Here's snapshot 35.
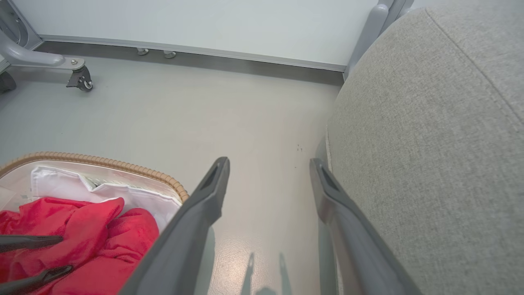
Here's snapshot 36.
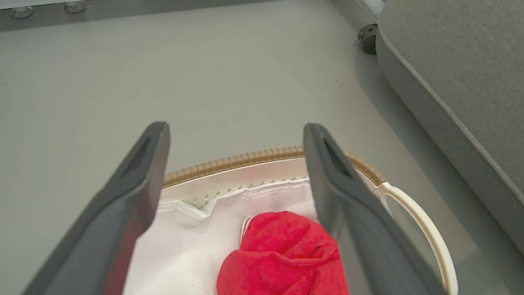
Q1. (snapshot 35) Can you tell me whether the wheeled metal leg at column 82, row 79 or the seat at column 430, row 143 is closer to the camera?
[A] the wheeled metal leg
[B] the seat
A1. B

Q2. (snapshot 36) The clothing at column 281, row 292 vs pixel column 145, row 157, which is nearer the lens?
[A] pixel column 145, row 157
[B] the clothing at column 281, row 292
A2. A

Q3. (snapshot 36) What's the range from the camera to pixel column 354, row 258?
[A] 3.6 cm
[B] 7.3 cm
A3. B

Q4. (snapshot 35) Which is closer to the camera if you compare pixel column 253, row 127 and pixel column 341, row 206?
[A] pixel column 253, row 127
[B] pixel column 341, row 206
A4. B

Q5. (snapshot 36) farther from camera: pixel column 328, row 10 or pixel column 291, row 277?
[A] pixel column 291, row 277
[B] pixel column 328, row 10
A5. B

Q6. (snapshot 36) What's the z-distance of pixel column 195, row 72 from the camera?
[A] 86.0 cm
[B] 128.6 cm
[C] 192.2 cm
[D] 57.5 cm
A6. D

